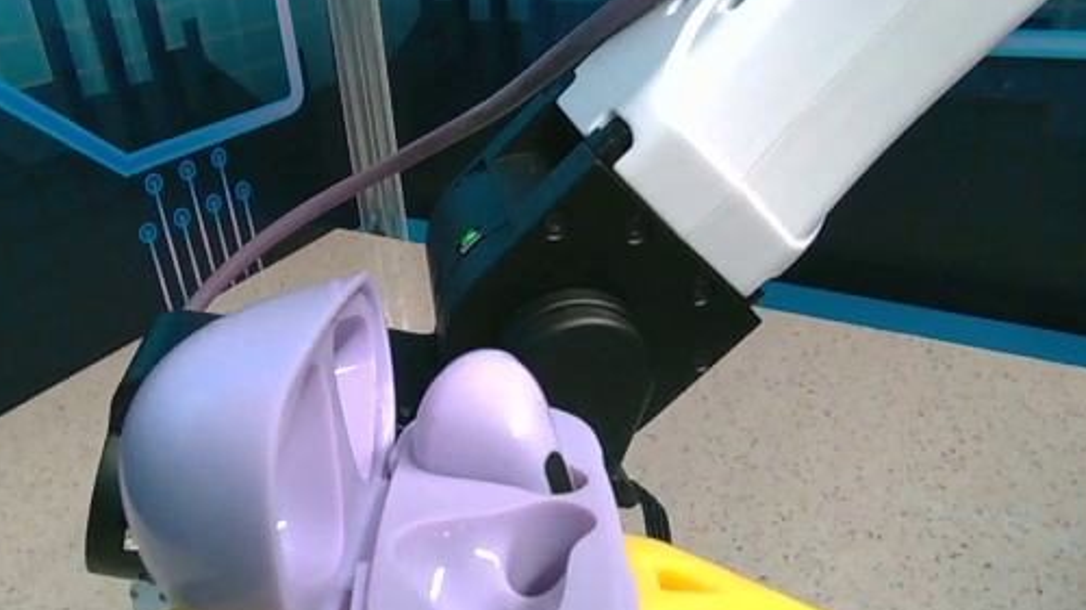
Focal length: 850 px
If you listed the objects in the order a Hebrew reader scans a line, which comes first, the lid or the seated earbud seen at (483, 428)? the seated earbud
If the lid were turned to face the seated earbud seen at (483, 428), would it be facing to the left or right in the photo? right
